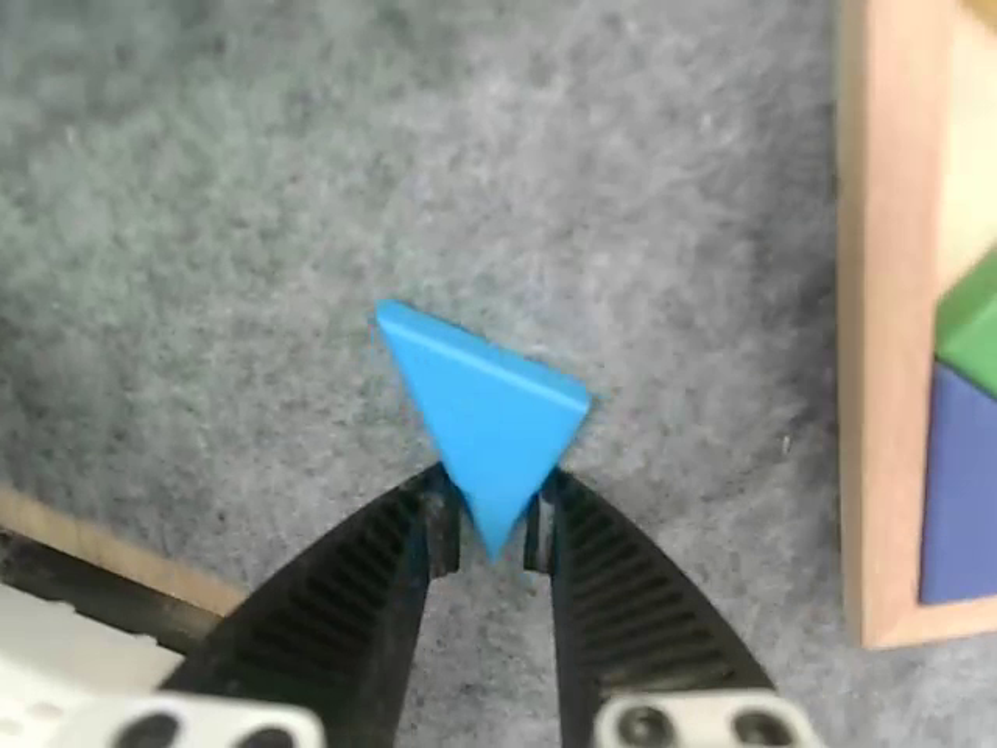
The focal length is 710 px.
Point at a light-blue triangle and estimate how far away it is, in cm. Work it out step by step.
Pixel: (486, 409)
Opposite edges: (429, 432), (556, 369)
Apparent size = √((556 - 429)² + (432 - 369)²) = 142 px
Real size ≈ 2.3 cm
Distance = focal length × real size / apparent size = 710 × 2.3 / 142 = 11.5 cm
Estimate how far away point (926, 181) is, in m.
0.090
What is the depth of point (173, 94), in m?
0.095
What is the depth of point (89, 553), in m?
0.128
